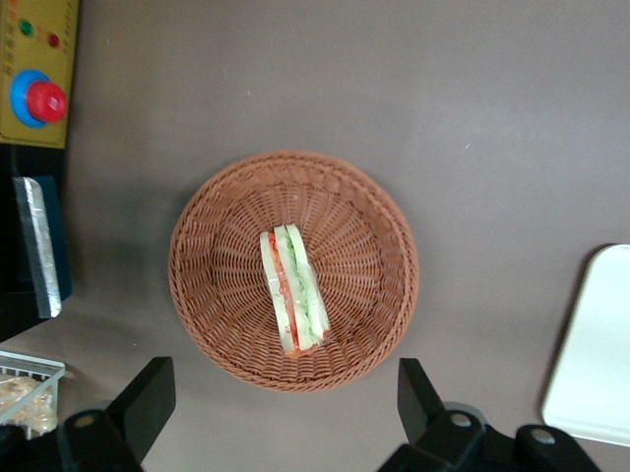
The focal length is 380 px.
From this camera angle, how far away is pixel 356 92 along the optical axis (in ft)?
1.457

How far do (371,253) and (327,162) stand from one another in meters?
0.129

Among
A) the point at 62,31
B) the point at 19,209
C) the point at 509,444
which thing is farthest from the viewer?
the point at 62,31

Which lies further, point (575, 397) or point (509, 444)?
point (575, 397)

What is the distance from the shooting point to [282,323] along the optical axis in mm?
394

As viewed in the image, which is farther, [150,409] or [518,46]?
[518,46]

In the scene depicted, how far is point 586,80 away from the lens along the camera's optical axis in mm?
423

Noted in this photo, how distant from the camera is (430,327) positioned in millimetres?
500

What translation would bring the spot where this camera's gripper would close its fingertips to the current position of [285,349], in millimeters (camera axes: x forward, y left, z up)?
(219, 20, -56)

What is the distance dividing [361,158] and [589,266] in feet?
1.006

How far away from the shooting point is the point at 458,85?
0.434 meters

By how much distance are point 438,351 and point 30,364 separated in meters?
0.572

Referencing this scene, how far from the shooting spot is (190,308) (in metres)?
0.471

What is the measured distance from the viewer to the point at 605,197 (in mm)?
448

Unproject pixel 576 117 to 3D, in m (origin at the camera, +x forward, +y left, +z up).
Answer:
(0.432, -0.295, 0.141)

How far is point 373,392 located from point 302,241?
244 millimetres

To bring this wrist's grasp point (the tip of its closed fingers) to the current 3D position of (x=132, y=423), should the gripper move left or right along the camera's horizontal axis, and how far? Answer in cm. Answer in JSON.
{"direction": "left", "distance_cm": 4.4}

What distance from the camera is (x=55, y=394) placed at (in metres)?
0.534

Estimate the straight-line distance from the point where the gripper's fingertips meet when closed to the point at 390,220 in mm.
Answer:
280

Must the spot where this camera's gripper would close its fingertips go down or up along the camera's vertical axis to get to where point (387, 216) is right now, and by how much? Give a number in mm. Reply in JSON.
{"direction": "up", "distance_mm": 79}

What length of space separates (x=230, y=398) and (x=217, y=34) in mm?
477

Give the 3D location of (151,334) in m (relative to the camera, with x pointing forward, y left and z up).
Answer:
(0.532, 0.233, -0.131)

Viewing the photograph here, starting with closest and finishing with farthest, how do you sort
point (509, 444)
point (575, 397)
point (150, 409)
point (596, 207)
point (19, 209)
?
point (509, 444)
point (150, 409)
point (19, 209)
point (596, 207)
point (575, 397)

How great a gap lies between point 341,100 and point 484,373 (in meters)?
0.398

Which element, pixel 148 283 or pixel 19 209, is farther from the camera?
pixel 148 283

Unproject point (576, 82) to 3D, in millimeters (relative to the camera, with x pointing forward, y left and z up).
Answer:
(424, -289, 178)

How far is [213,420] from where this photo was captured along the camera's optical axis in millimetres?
555
